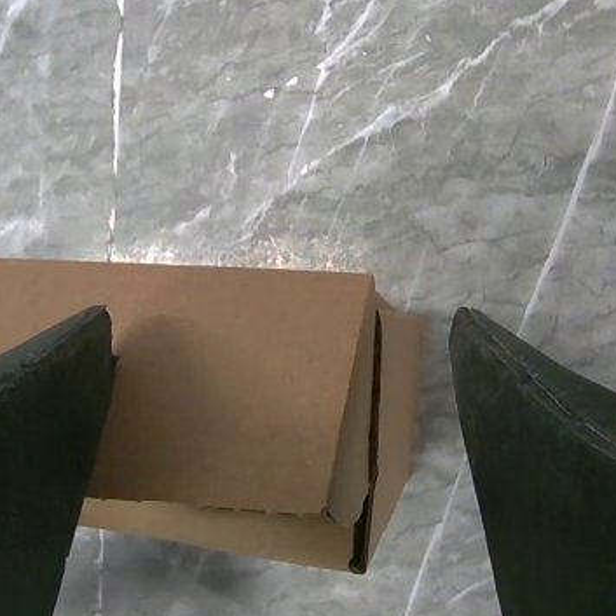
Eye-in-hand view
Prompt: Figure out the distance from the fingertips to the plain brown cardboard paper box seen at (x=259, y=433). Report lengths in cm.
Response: It measures 2.4 cm.

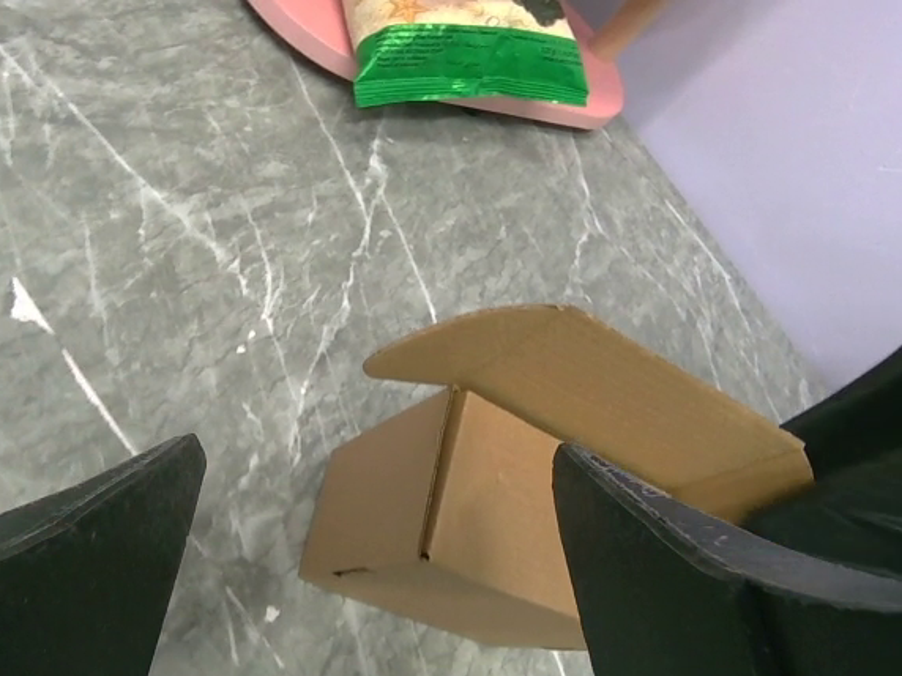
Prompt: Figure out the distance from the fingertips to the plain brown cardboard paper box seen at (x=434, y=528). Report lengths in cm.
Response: It measures 4.9 cm.

